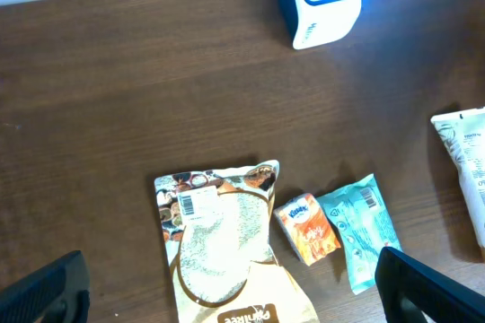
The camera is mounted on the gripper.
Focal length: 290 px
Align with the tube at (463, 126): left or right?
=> right
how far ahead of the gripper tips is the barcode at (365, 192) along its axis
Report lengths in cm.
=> 23.8 centimetres
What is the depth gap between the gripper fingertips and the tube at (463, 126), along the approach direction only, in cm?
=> 30.9 centimetres
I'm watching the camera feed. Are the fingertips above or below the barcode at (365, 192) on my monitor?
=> below
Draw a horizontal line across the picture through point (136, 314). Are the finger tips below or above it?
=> above
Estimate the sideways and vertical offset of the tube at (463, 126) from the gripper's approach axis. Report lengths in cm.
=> 31.7 centimetres right / 5.9 centimetres down
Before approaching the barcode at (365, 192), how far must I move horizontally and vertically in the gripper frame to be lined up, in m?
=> 0.164 metres right / 0.121 metres down
